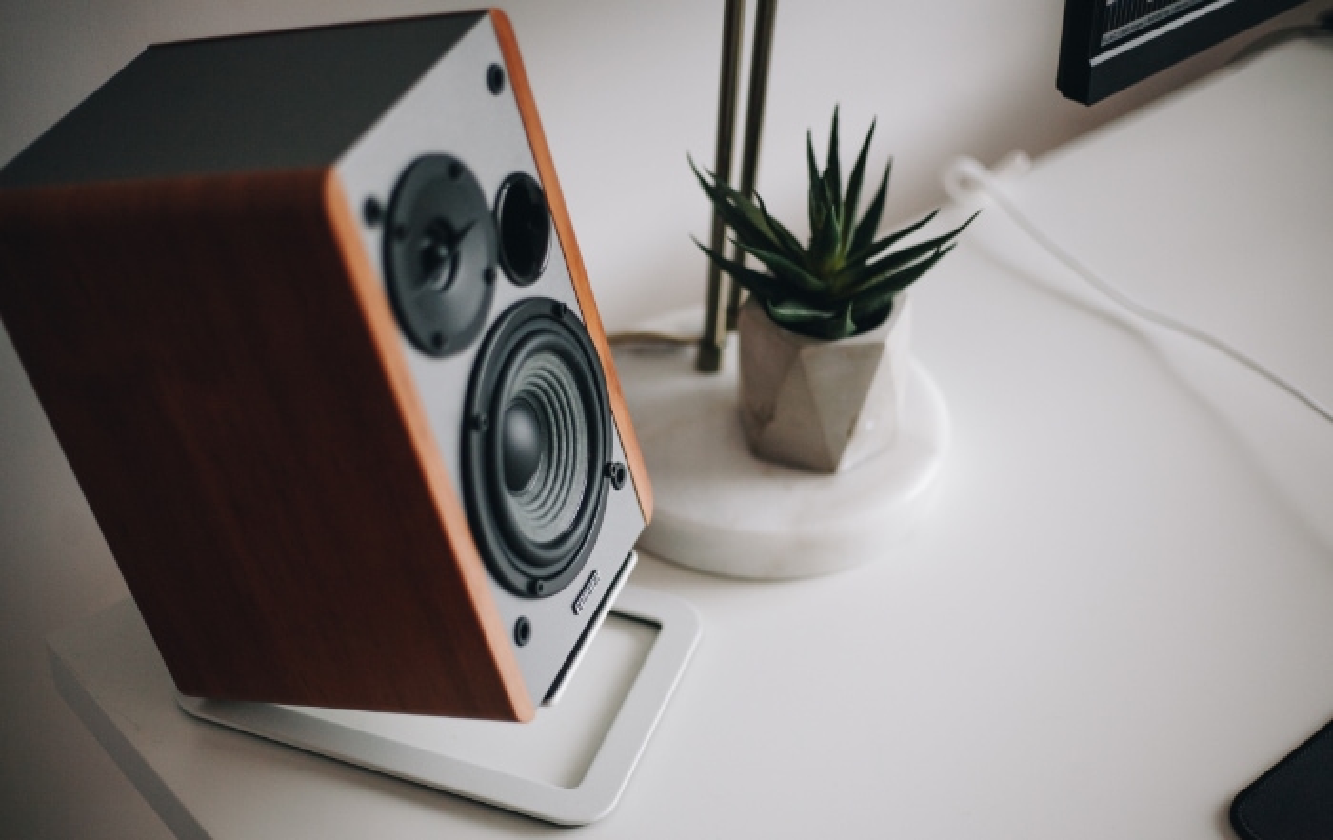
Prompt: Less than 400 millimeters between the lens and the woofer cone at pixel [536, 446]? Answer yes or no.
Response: no

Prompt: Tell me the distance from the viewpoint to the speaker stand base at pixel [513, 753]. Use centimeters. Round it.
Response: roughly 65 centimeters

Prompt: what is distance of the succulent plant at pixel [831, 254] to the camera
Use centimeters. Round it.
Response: roughly 70 centimeters

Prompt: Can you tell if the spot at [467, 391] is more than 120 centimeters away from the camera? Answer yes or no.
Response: no

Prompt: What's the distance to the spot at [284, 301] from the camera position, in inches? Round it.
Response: roughly 20 inches

